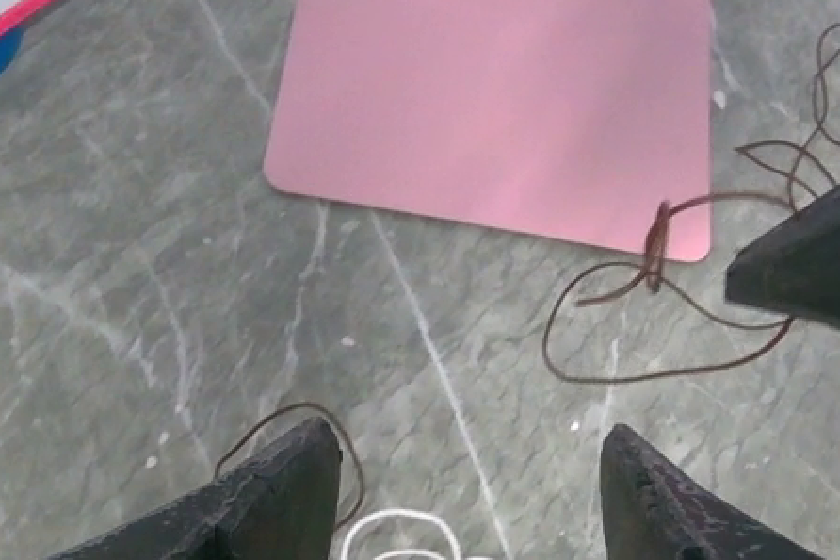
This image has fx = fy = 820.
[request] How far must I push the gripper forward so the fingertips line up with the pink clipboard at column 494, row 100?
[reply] 26.8 centimetres
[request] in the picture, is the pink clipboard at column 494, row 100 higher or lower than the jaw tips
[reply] higher
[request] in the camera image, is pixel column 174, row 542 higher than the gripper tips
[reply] no
